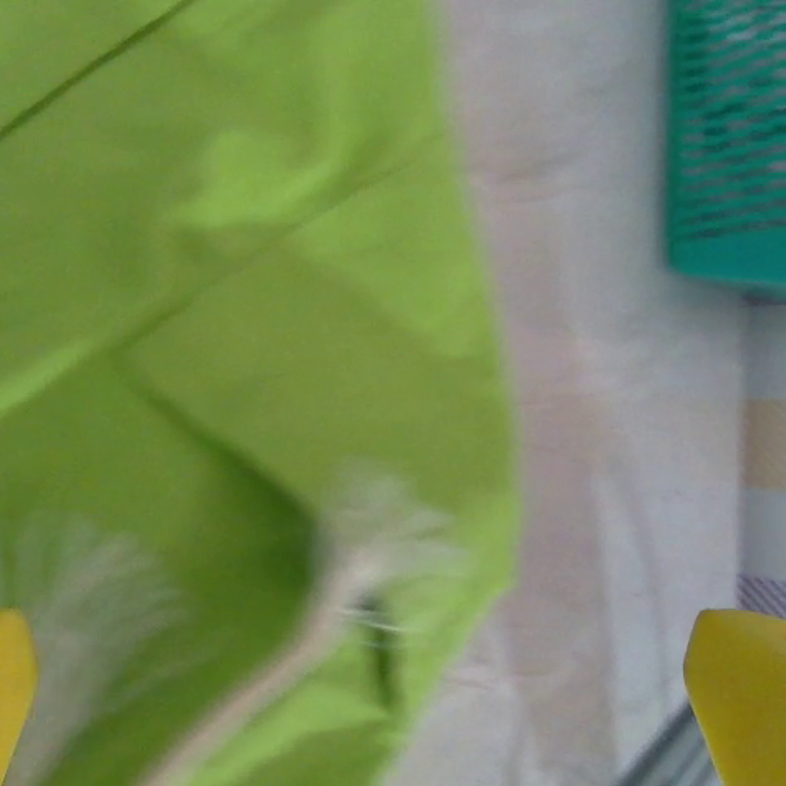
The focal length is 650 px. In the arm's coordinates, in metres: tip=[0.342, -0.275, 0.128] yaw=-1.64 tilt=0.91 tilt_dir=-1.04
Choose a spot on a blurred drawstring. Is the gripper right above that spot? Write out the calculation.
Blurred drawstring: pixel (340, 572)
Going straight down, the gripper lands at: (57, 542)
Gap right in the image ≈ 0.035 m
Gap up in the image ≈ -0.002 m
Image right, in the arm's axes = (cos(yaw), sin(yaw)) = (cos(-1.64), sin(-1.64)) = (-0.069, -0.998)
Image up, in the arm's axes = (-sin(yaw), cos(yaw)) = (0.998, -0.069)
Move = gap right · image right + gap up · image up = 0.035 · (-0.069, -0.998) + (-0.002) · (0.998, -0.069) = (-0.004, -0.035) m
Goal = tip + move = (0.342, -0.275) + (-0.004, -0.035) = (0.338, -0.310) m
Length of the move = √((-0.004)² + (-0.035)²) = 0.035 m
Lined up (within 0.02 m)? 0.035 ≥ 0.02, so no
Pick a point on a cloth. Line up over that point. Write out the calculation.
Cloth: pixel (166, 249)
Going straight down, the gripper lands at: (57, 542)
Gap right in the image ≈ 0.011 m
Gap up in the image ≈ 0.071 m
Image right, in the arm's axes = (cos(yaw), sin(yaw)) = (cos(-1.64), sin(-1.64)) = (-0.069, -0.998)
Image up, in the arm's axes = (-sin(yaw), cos(yaw)) = (0.998, -0.069)
Move = gap right · image right + gap up · image up = 0.011 · (-0.069, -0.998) + 0.071 · (0.998, -0.069) = (0.070, -0.016) m
Goal = tip + move = (0.342, -0.275) + (0.070, -0.016) = (0.412, -0.291) m
Length of the move = √(0.070² + (-0.016)²) = 0.072 m
Already lined up (within 0.02 m)? 0.072 ≥ 0.02, so no
